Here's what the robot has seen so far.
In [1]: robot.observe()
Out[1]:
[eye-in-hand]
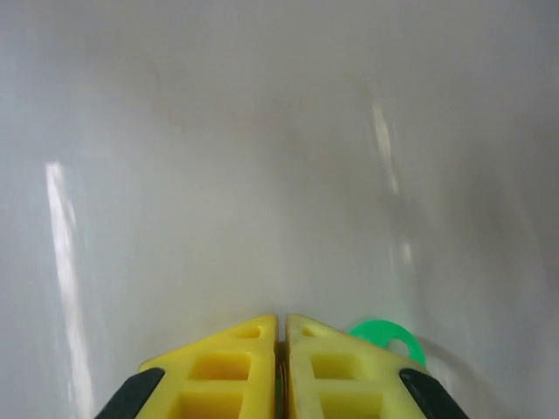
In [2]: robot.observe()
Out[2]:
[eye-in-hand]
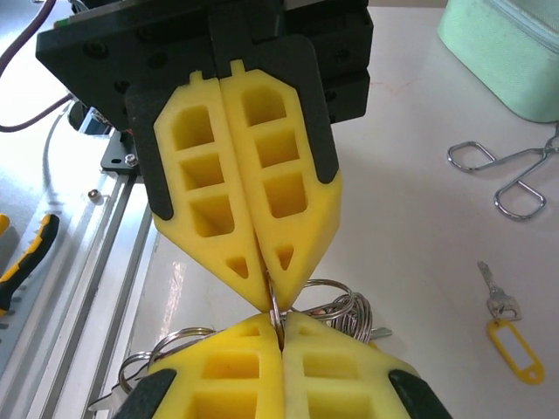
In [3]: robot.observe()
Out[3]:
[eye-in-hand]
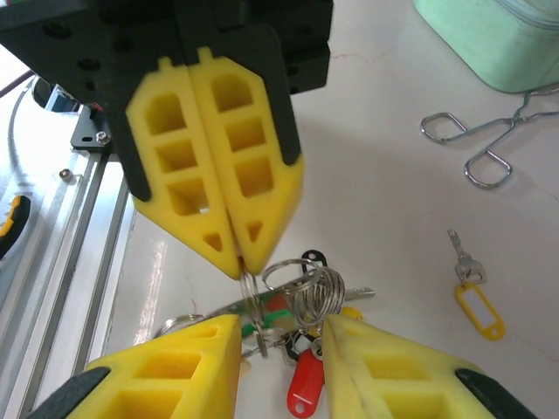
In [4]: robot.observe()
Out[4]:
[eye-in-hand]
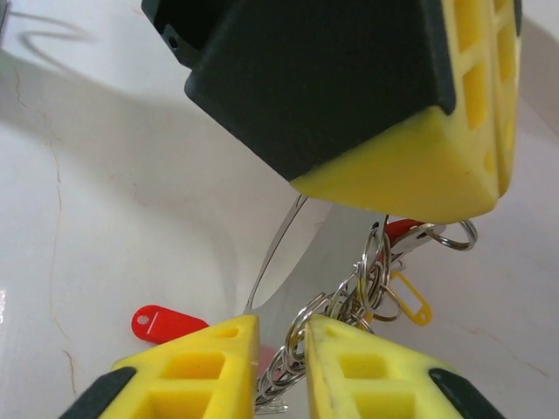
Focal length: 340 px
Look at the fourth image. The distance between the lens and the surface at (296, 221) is 283 mm.
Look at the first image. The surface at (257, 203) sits 100 mm from the camera.
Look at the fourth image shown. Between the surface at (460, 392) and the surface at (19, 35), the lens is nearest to the surface at (460, 392).
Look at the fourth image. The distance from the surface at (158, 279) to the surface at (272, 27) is 203 mm.
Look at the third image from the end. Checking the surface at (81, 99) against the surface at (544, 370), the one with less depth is the surface at (81, 99).
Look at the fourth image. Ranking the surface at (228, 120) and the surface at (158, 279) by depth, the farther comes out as the surface at (158, 279).
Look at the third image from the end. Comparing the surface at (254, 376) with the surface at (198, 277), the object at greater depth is the surface at (198, 277).
